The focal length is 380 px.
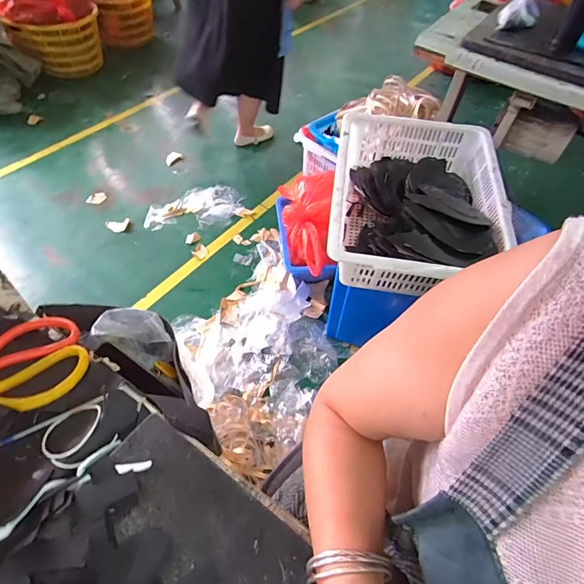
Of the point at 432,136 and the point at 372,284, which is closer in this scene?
the point at 372,284

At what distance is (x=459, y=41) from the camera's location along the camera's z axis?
0.96 metres

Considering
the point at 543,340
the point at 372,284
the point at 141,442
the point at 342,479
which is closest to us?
the point at 543,340

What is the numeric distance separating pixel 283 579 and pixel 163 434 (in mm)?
168

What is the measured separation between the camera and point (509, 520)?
0.20m

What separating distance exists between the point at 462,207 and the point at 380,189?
202mm

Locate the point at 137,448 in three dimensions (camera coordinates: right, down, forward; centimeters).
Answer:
(-15.2, 15.4, 37.7)

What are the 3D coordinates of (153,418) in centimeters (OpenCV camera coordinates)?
(-14.2, 13.0, 39.5)

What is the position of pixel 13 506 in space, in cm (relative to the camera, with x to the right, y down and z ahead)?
(-25.3, 19.5, 34.9)

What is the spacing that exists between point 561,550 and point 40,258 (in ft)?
5.21

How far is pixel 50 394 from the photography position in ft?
1.34

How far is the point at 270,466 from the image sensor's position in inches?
39.89

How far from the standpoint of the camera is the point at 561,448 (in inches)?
6.97

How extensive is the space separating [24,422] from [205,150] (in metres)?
1.62

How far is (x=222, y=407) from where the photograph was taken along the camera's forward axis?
3.468 feet

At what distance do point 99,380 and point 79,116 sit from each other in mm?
2046

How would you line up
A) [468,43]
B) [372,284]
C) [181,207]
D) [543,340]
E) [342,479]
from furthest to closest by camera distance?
[181,207] > [468,43] > [372,284] > [342,479] > [543,340]

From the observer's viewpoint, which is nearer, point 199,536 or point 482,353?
point 482,353

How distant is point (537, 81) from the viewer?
914 mm

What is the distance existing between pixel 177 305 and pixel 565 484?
1245 millimetres

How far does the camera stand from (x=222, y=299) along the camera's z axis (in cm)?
133.4

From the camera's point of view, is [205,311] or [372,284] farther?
[205,311]

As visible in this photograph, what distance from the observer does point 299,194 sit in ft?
4.38
